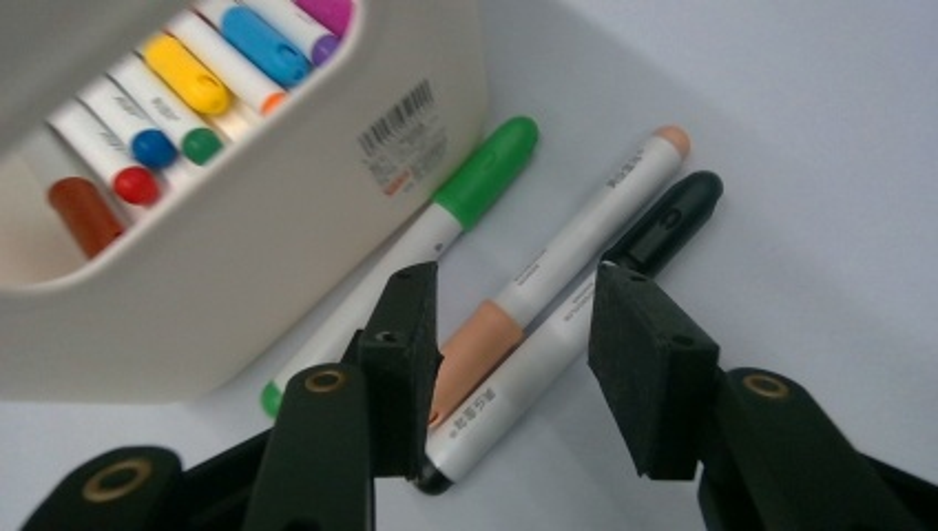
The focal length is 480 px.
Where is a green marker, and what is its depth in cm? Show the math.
Position in the image: (470, 193)
Edges: (264, 408), (534, 125)
Size in the image = √((534 - 264)² + (408 - 125)²) = 391 px
Actual size ≈ 13.4 cm
Depth = focal length × actual size / size in the image = 480 × 13.4 / 391 = 16.5 cm
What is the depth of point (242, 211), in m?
0.111
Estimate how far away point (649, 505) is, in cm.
14.1
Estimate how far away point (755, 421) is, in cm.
6.0
